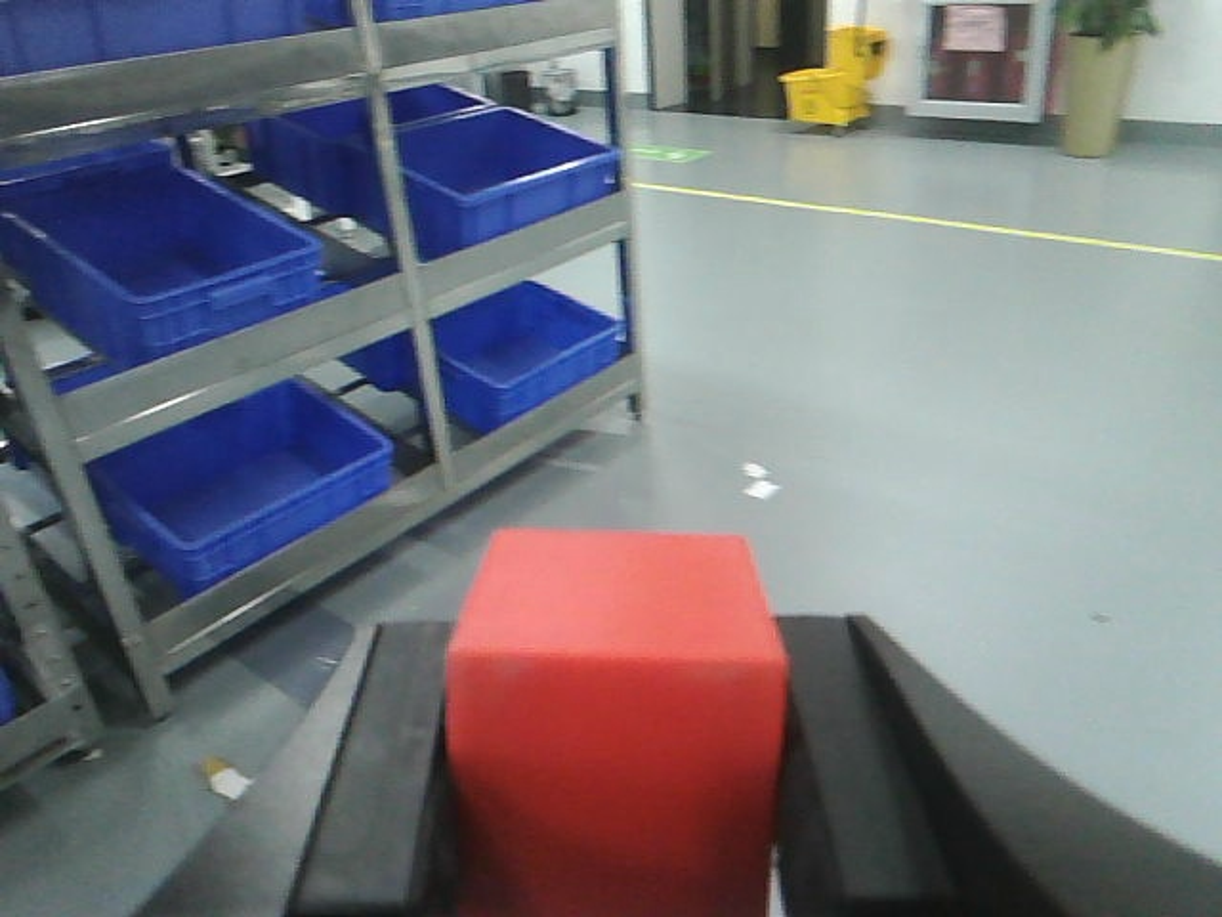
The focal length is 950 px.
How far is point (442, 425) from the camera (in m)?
1.84
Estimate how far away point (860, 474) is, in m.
2.04
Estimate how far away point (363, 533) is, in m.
1.77
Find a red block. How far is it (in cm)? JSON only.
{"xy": [617, 679], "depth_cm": 8.7}
